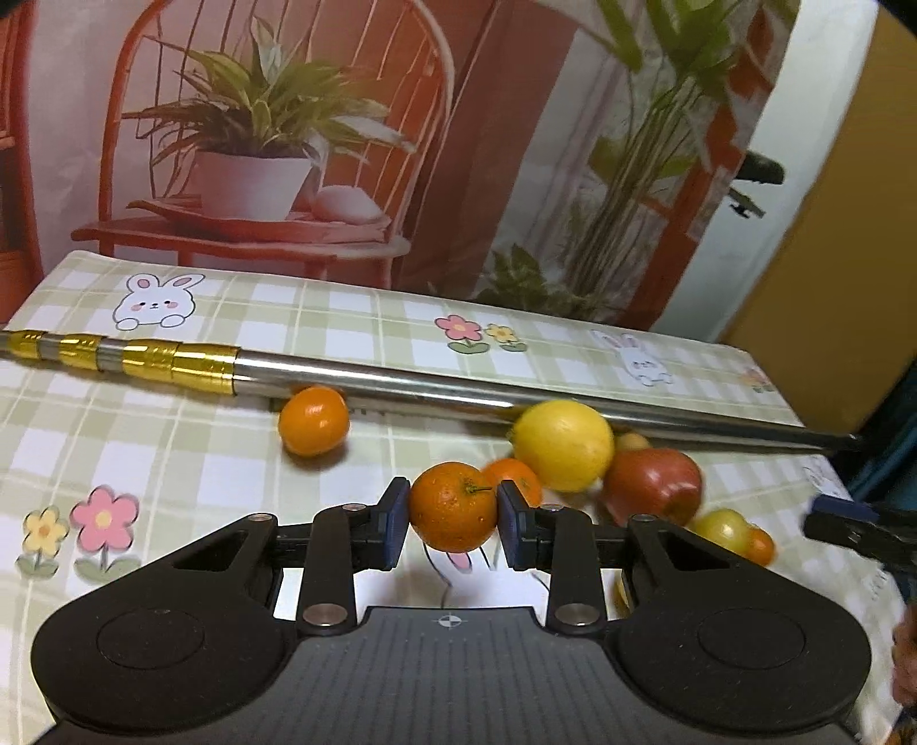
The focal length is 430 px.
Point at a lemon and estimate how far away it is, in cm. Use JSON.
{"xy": [563, 443], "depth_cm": 23.2}
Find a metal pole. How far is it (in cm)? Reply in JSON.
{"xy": [401, 383], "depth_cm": 25.3}
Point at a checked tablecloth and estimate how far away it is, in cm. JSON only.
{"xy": [172, 458], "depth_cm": 19.3}
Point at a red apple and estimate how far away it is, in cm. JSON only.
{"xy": [653, 483], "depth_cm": 21.8}
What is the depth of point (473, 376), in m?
0.32
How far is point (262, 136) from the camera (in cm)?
37.8
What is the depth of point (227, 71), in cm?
30.9
